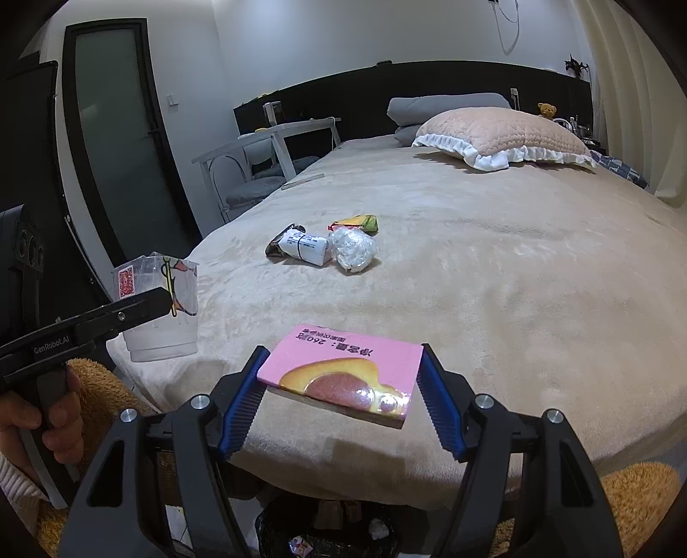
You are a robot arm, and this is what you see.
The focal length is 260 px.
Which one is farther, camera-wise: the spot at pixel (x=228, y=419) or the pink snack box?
My answer is the pink snack box.
